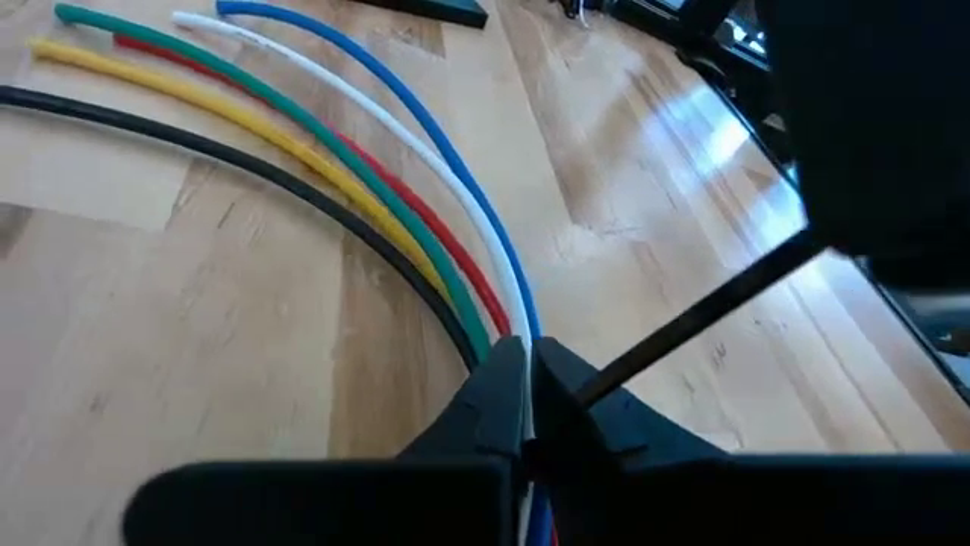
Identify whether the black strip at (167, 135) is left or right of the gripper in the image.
Left
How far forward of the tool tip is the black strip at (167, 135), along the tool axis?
Roughly 42 mm
